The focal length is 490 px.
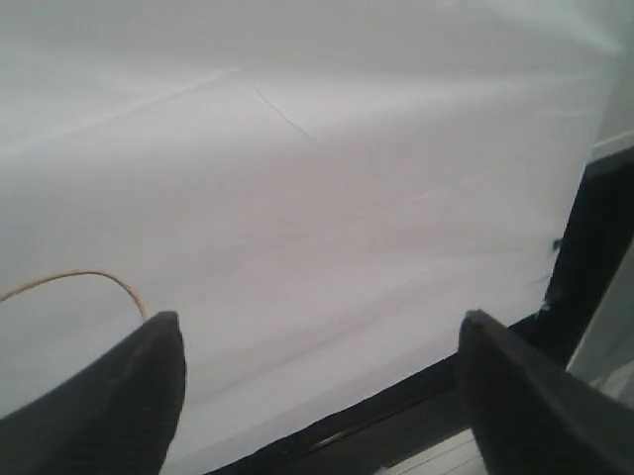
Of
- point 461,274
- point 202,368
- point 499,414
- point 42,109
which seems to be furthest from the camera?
point 461,274

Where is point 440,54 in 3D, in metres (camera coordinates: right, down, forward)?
(0.135, -0.174, 0.532)

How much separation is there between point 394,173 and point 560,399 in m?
0.534

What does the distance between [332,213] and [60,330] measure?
0.337 meters

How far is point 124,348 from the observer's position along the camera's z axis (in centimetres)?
9.7

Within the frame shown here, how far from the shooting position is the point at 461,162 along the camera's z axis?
635 mm

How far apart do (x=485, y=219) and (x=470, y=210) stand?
4.1 cm

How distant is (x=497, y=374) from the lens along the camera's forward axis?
0.314 feet

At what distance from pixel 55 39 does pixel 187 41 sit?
101 millimetres

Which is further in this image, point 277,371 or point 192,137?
point 277,371

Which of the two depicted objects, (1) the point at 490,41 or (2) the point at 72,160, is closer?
(2) the point at 72,160

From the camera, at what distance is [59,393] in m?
0.082

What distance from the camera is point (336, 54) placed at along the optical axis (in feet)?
1.598

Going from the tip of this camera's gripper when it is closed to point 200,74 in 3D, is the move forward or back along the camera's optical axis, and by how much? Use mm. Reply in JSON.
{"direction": "forward", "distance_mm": 326}

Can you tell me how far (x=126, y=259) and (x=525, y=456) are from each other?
507mm

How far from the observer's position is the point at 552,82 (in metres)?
0.618

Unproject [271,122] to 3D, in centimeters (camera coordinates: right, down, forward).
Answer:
(-4.5, -9.6, 50.0)

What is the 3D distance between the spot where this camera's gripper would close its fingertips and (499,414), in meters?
0.042

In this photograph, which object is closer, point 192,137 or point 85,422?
point 85,422

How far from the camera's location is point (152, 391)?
9.7 cm

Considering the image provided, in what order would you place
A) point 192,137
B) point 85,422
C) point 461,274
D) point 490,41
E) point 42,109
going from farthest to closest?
point 461,274 → point 490,41 → point 192,137 → point 42,109 → point 85,422

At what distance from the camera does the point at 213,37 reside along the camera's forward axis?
0.432 m

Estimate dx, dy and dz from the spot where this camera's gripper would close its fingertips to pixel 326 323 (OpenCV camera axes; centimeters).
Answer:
(1.4, 12.6, 59.5)

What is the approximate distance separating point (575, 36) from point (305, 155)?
358 millimetres

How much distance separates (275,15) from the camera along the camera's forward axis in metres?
0.442

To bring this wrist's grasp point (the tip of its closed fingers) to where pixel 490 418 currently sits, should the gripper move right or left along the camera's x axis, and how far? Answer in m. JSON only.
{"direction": "right", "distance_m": 0.034}

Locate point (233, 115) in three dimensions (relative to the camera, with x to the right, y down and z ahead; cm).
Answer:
(-8.1, -9.8, 48.0)
